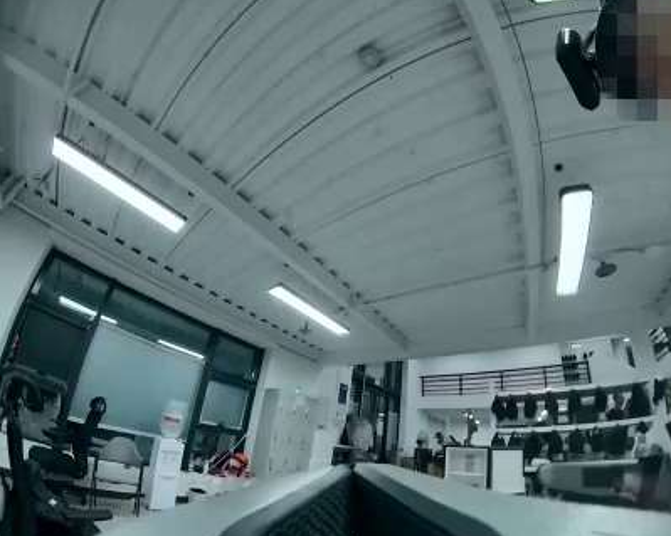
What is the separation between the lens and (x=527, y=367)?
529.8 centimetres

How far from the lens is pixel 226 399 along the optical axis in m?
3.397

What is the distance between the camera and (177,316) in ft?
10.975

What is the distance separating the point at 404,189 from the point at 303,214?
2.709 feet

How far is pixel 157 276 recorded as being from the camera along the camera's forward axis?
2944mm

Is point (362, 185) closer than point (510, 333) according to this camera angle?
Yes

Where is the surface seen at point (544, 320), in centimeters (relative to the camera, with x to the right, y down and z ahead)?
(275.6, 53.9, 273.2)

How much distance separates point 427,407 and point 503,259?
194.68 inches

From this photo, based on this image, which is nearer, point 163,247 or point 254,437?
point 163,247

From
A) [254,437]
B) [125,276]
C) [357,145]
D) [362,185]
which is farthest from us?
[254,437]

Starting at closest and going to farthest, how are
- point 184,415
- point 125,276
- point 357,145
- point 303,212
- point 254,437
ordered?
point 357,145, point 303,212, point 184,415, point 125,276, point 254,437

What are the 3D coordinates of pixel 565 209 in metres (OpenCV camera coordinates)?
(1.345, -0.434, 1.231)

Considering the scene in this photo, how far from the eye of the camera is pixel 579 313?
8.034ft

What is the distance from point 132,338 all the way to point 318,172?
3087 mm

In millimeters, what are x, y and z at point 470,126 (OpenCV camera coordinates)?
(760, -863, 1365)

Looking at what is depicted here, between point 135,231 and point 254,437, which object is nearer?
point 135,231

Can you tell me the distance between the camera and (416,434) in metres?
4.998

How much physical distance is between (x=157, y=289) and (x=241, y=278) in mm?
1201

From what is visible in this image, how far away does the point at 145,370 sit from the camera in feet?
8.869

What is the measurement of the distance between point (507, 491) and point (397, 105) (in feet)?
9.359

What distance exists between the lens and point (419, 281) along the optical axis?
8.586 ft

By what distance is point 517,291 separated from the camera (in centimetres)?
241.1

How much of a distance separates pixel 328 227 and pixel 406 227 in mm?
646
